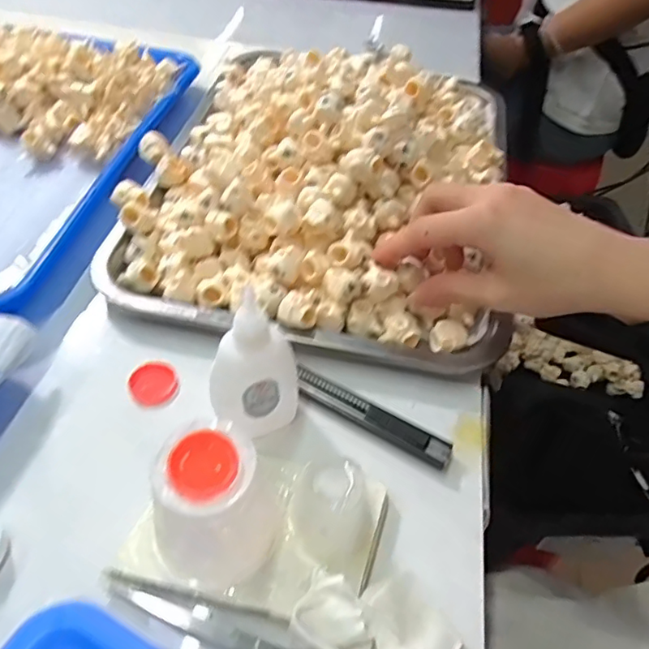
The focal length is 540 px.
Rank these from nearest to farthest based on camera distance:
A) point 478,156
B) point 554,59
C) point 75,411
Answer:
point 75,411 → point 478,156 → point 554,59

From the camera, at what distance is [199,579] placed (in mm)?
232

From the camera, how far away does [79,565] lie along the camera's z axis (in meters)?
0.248

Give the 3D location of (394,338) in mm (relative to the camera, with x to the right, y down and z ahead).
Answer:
(42, 9, 325)

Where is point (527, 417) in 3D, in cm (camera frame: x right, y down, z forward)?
(18.4, 8.4, 49.1)

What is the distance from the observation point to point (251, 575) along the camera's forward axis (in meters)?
0.238

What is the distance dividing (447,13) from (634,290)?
0.569m

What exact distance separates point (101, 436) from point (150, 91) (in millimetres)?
316

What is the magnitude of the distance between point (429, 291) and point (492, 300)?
3.9 centimetres

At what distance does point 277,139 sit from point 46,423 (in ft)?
0.770

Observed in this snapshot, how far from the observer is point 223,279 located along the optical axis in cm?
33.8

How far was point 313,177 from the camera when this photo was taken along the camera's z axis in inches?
13.84

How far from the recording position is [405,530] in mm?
261

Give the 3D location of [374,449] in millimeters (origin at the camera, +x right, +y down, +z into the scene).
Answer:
(27, 66, 288)

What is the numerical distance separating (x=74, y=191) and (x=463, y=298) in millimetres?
292

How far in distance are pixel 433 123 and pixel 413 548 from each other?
29.5cm

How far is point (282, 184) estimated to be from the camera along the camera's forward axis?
0.346m

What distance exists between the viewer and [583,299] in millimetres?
270

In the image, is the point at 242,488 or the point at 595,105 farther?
the point at 595,105

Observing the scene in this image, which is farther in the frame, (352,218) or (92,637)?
(352,218)

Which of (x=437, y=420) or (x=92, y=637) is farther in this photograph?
(x=437, y=420)

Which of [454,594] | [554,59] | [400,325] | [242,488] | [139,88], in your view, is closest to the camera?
[242,488]

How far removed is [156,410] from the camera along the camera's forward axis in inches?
11.69
